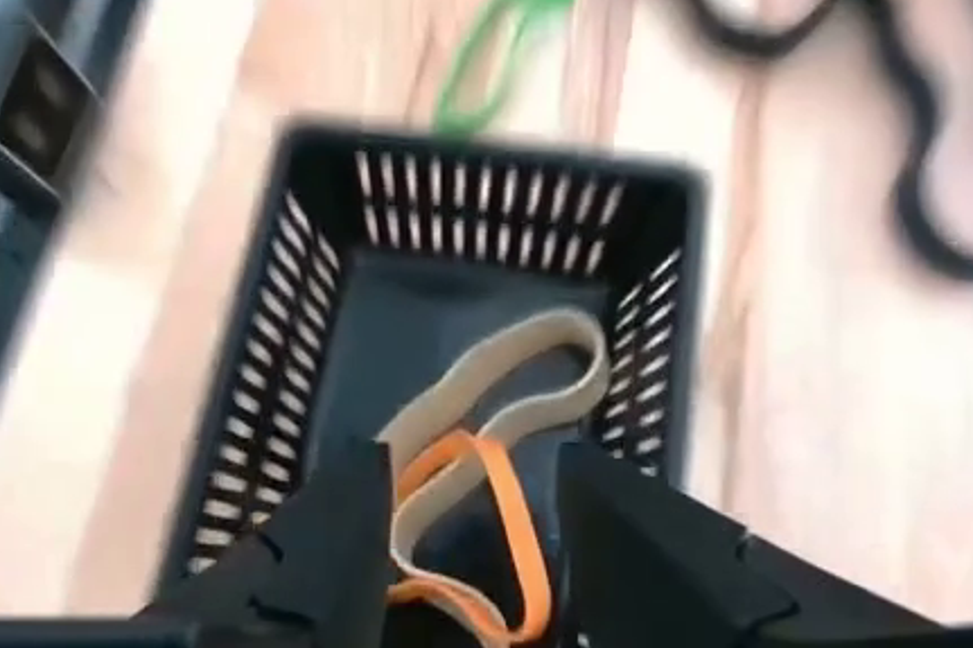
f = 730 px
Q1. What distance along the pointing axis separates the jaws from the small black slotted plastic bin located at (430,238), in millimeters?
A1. roughly 128 mm

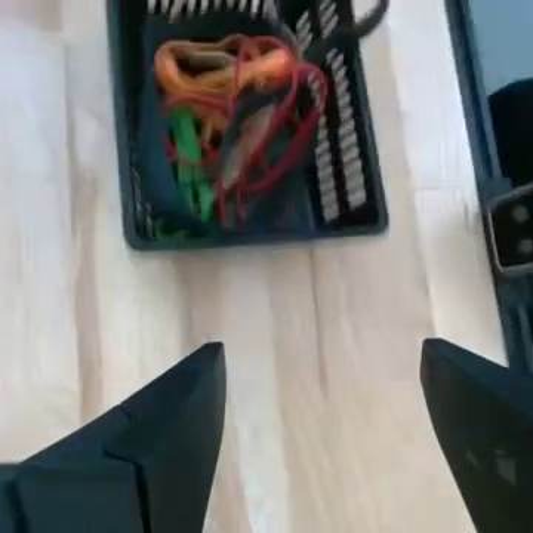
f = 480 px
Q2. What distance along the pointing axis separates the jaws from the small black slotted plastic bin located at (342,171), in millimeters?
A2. roughly 142 mm

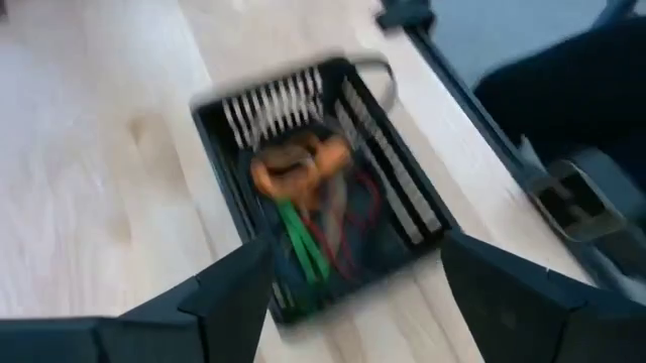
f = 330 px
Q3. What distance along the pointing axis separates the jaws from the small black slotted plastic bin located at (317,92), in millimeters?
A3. roughly 150 mm

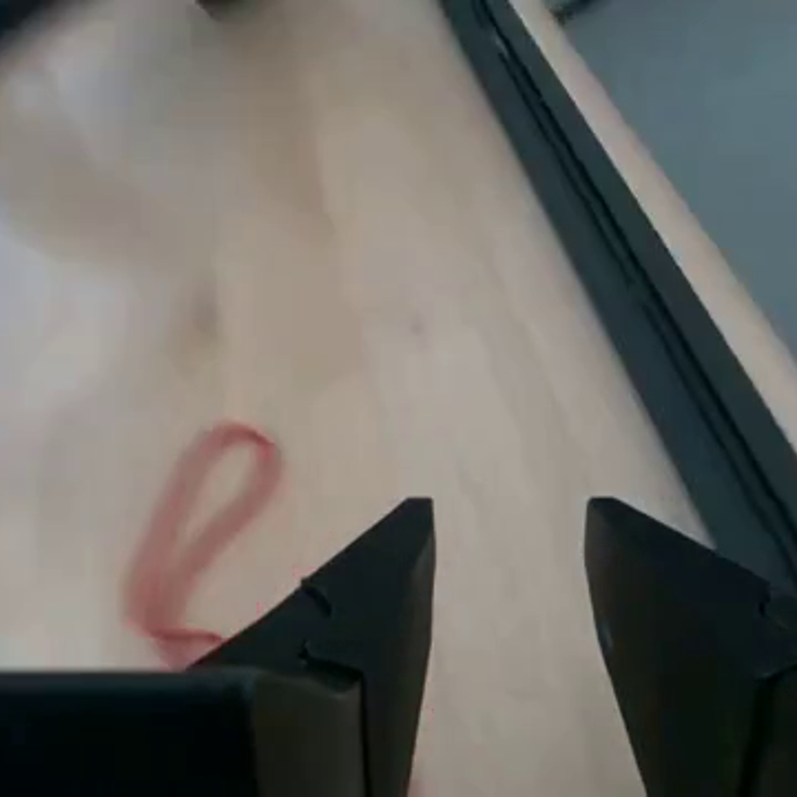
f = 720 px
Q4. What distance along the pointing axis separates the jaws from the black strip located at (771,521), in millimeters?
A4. roughly 32 mm

